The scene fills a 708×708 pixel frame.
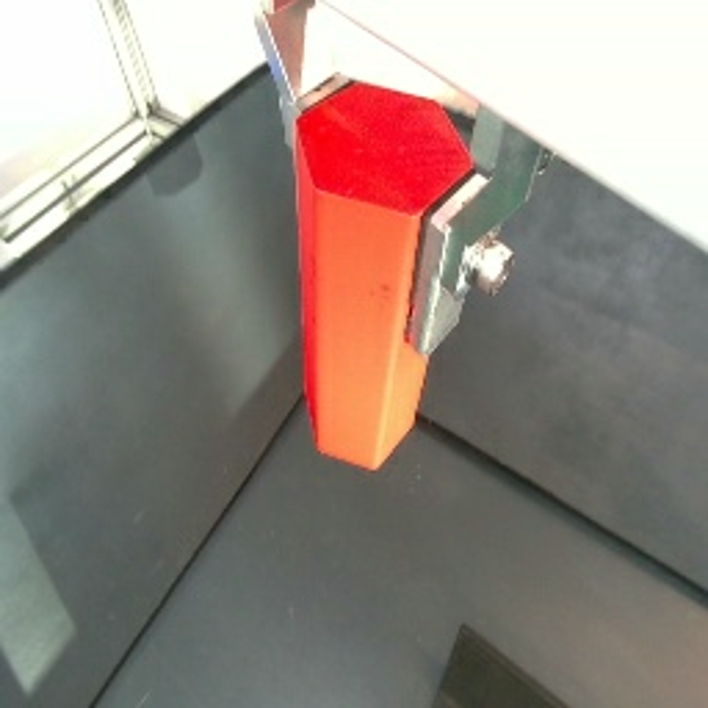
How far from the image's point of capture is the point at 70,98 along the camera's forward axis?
75.8 centimetres

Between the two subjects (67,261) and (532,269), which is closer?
(67,261)

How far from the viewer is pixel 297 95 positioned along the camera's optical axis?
0.128 m

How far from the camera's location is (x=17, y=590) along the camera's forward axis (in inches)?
11.60

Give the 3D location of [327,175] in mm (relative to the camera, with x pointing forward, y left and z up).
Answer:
(112, 5, 35)

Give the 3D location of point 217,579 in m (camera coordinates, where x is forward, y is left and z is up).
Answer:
(0.359, 0.107, -0.139)

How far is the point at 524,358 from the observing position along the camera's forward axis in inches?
14.54

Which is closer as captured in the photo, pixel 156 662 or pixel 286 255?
pixel 156 662

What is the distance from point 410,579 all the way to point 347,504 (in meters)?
0.072

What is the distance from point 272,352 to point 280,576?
6.06 inches

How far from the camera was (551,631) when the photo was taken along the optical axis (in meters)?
0.320

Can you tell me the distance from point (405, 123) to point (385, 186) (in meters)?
0.025

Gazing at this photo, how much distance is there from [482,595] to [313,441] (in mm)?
178

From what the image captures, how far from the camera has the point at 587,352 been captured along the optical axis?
347 millimetres

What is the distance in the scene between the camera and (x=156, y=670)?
32.8 cm

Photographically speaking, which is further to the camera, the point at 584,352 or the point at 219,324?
the point at 219,324

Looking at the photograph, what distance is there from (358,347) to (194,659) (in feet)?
0.943

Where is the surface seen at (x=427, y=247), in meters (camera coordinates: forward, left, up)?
(0.106, -0.020, 0.020)

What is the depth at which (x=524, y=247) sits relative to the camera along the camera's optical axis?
1.204ft

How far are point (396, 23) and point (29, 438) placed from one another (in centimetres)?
33.7

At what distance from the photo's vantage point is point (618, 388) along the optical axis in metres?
0.337
